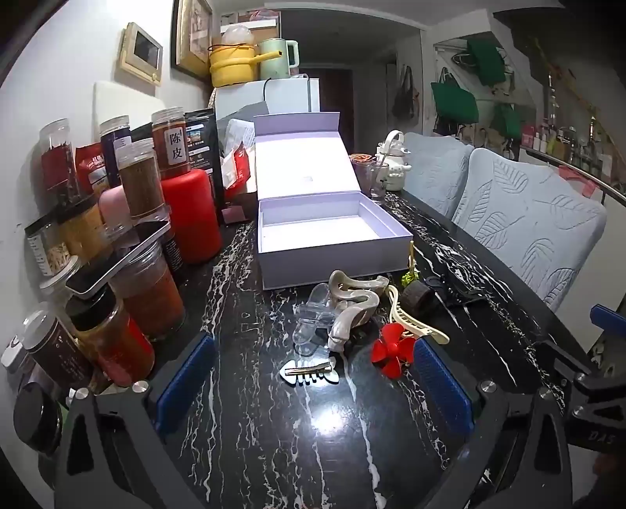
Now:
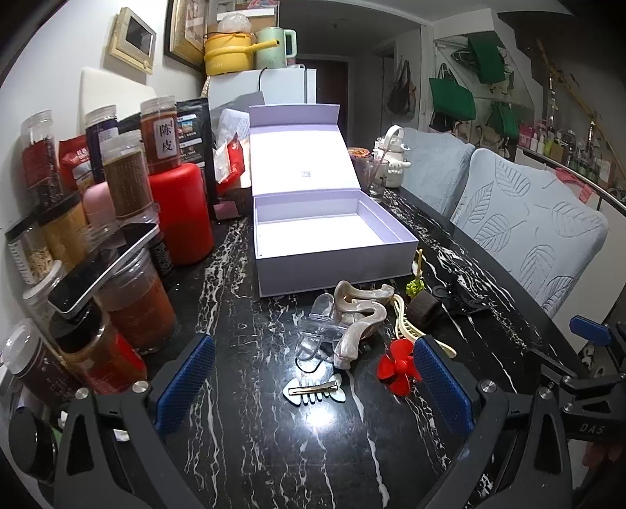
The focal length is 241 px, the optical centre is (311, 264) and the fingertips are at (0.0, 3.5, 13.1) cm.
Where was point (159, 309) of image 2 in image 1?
[169, 300]
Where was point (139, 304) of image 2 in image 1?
[150, 292]
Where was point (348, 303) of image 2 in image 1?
[343, 291]
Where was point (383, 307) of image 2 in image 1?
[375, 295]
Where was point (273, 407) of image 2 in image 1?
[270, 387]
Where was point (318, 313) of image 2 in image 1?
[315, 302]
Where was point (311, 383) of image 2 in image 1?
[306, 365]
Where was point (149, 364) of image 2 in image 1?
[157, 351]
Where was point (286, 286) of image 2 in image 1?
[288, 279]
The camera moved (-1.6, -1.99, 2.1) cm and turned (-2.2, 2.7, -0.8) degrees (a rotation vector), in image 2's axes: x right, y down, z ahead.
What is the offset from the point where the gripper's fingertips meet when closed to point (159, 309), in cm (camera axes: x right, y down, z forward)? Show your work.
Same point in image 1: (169, 300)
Lens distortion: too large to triangulate
Estimated depth ≈ 21.8 cm
Right of the camera ≈ -16.3 cm
Down from the camera ≈ 4.8 cm
From the fingertips = (right, down, depth) - fingertips = (-16.3, 4.8, 21.8) - (0.0, 3.5, 13.1) = (-16.3, 1.3, 8.7) cm
Would the fingertips close on that exact spot? no
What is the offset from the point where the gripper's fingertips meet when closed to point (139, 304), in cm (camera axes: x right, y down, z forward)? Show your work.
Same point in image 1: (150, 292)
Lens distortion: too large to triangulate
Estimated depth ≈ 19.1 cm
Right of the camera ≈ -17.0 cm
Down from the camera ≈ 3.9 cm
From the fingertips = (right, down, depth) - fingertips = (-17.0, 3.9, 19.1) - (0.0, 3.5, 13.1) = (-17.0, 0.4, 6.0) cm
Would the fingertips close on that exact spot? no
